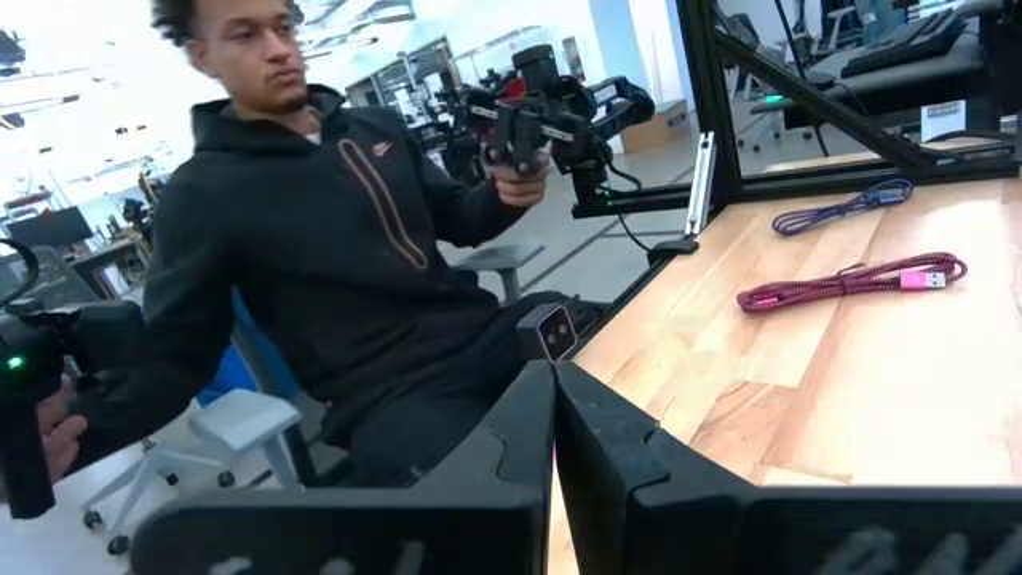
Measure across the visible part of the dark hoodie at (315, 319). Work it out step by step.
Physical size ≈ 32.3 cm
Edge pixels: (154, 257), (435, 366)
Size in pixels = √((435 − 154)² + (366 − 257)²) = 301 px
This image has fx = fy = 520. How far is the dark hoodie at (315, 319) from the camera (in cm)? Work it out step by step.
Depth = focal length × physical size ÷ size in pixels = 520 × 32.3 ÷ 301 = 55.8 cm
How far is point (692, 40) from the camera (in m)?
0.678
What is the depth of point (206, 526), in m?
0.034
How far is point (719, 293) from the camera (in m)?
0.521
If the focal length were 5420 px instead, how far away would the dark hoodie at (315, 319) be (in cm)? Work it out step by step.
Depth = focal length × physical size ÷ size in pixels = 5420 × 32.3 ÷ 301 = 581.6 cm
